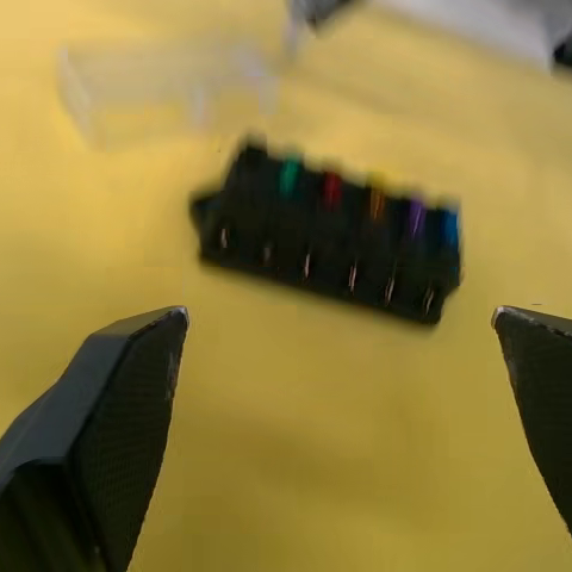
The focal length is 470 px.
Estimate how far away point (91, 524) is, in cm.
6.1
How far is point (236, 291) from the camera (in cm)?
21.1
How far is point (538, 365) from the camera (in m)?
0.086
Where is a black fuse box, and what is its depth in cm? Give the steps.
Pixel: (318, 231)
Endpoints: (205, 193), (460, 265)
Size in the image = √((460 − 205)² + (265 − 193)²) = 265 px
Actual size ≈ 12.1 cm
Depth = focal length × actual size / size in the image = 470 × 12.1 / 265 = 21.5 cm
